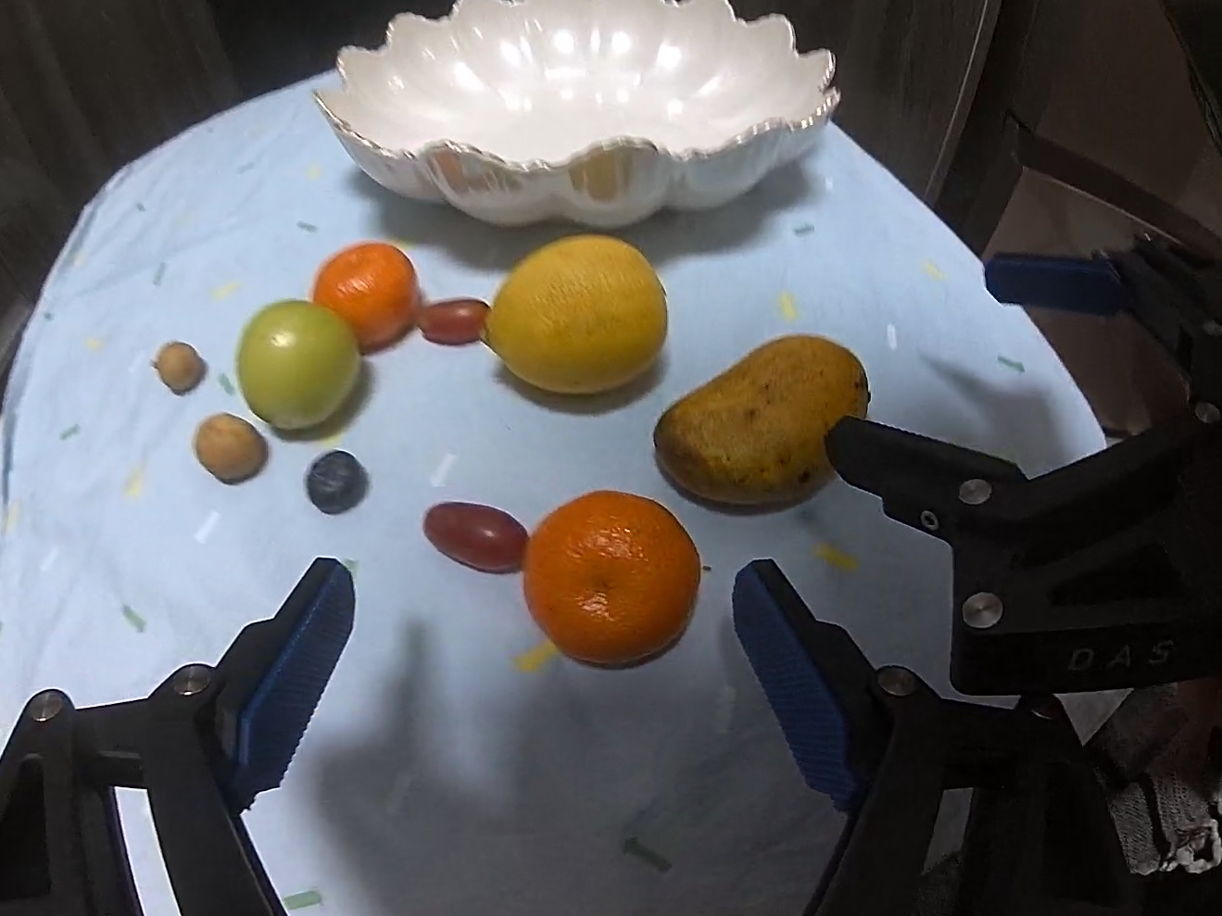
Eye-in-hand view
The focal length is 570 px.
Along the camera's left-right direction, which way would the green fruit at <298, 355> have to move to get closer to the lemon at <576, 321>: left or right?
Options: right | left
right
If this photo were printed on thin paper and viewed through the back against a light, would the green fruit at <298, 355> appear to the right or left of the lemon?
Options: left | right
right
